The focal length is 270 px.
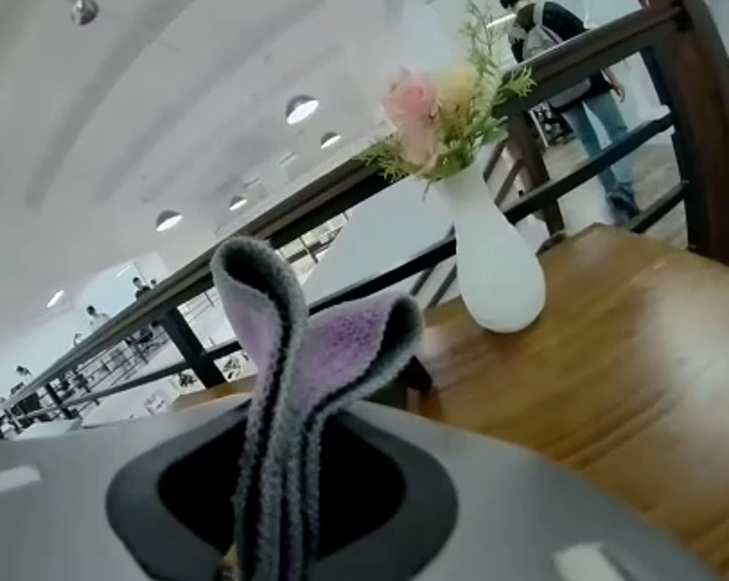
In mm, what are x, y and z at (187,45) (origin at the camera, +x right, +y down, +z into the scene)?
(-2090, -3207, 2209)

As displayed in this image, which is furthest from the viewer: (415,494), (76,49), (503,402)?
(76,49)

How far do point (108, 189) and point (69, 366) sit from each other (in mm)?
5113

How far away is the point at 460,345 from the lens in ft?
1.240

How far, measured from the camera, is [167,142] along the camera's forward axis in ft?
11.956

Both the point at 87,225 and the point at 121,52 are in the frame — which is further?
the point at 87,225

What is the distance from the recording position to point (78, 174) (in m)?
2.644

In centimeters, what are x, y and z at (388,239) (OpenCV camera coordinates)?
(19.1, -38.6, 208.9)

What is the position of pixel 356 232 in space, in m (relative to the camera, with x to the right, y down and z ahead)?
(-0.055, -0.461, 2.150)

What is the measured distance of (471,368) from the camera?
13.13 inches

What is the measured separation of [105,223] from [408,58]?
6.270 m

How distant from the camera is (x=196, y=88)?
3.017 m

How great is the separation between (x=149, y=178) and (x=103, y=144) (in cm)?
159.7

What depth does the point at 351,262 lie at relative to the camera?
6.915 feet

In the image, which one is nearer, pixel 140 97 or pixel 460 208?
pixel 460 208

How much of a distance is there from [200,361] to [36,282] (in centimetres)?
630.5

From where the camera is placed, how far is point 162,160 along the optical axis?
13.020ft

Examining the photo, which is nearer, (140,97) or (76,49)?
(76,49)

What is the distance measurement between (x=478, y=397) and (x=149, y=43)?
4.254 meters

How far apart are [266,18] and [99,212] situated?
4798 millimetres

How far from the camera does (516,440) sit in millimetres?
232

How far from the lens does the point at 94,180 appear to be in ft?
10.011

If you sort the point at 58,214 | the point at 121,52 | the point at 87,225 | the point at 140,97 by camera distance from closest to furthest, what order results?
the point at 121,52 → the point at 140,97 → the point at 58,214 → the point at 87,225
